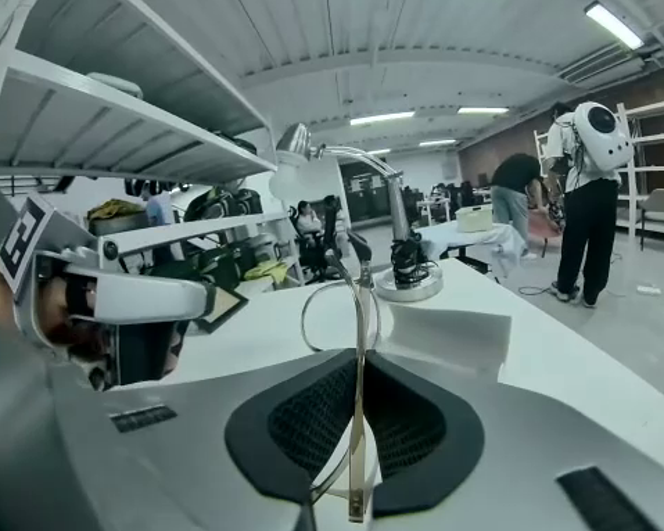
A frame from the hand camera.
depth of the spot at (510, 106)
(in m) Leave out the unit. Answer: 2.8
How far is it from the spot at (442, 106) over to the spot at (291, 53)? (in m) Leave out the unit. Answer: 3.3
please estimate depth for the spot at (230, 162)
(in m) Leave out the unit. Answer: 1.2
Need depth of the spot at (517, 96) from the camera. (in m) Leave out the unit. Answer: 2.4
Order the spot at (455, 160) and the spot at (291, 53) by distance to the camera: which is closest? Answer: spot at (291, 53)
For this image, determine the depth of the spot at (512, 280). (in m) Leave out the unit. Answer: 1.6
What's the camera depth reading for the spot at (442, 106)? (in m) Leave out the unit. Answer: 3.2
